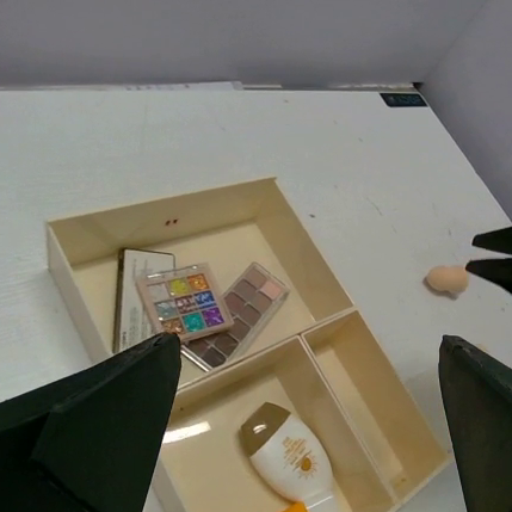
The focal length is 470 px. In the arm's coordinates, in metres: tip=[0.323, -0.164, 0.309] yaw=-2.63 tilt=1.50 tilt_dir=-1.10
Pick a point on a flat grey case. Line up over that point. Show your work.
Flat grey case: at (128, 297)
Spot straight below the gripper: (168, 483)
Gap right in the image ≈ -0.059 m
Gap up in the image ≈ 0.161 m
Image right, in the arm's axes = (cos(yaw), sin(yaw)) = (cos(-2.63), sin(-2.63)) = (-0.872, -0.490)
Image up, in the arm's axes = (-sin(yaw), cos(yaw)) = (0.490, -0.872)
Move = gap right × image right + gap up × image up = -0.059 × (-0.872, -0.490) + 0.161 × (0.490, -0.872) = (0.130, -0.111) m
New position = tip + move = (0.323, -0.164) + (0.130, -0.111) = (0.453, -0.275) m
Distance to move = √(0.130² + (-0.111)²) = 0.171 m
Lined up before moving (within 0.02 m)? 0.171 ≥ 0.02, so no
